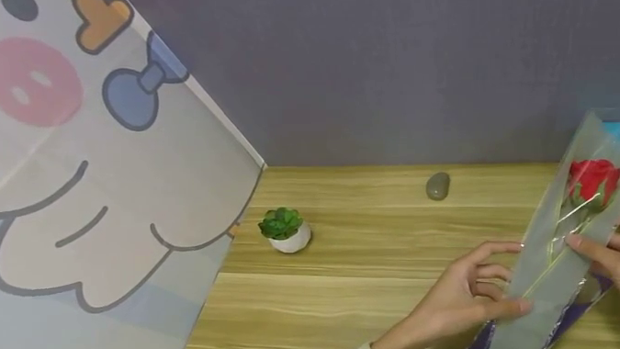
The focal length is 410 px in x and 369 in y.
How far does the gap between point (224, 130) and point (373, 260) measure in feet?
1.120

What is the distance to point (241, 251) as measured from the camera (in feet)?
2.335

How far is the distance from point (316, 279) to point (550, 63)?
0.456m

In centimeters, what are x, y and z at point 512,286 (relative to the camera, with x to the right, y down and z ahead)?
(21.5, 13.4, 40.3)

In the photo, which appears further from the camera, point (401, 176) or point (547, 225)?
point (401, 176)

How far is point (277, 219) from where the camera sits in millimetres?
658

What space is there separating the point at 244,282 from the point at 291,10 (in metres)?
0.425

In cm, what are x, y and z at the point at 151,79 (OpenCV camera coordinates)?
(-18.7, -12.7, 59.3)

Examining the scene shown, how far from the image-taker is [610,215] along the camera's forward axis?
1.228 feet

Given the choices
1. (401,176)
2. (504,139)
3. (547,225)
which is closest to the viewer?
(547,225)

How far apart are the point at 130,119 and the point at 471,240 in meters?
0.474

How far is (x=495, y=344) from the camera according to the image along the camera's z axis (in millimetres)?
393

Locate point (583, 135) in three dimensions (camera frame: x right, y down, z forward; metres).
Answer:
(0.299, -0.051, 0.408)

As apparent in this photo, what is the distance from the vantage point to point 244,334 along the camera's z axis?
607mm

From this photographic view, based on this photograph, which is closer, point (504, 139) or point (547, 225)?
point (547, 225)

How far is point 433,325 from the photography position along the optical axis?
38.0 centimetres

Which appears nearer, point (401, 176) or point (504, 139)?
point (504, 139)

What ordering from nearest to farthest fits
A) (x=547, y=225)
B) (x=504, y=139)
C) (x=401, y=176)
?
1. (x=547, y=225)
2. (x=504, y=139)
3. (x=401, y=176)

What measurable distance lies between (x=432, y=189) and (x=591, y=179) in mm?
293

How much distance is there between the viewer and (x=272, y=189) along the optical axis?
792 mm

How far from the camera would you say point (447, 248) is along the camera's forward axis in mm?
583

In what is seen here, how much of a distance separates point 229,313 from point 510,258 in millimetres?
417

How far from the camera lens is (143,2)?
556 mm
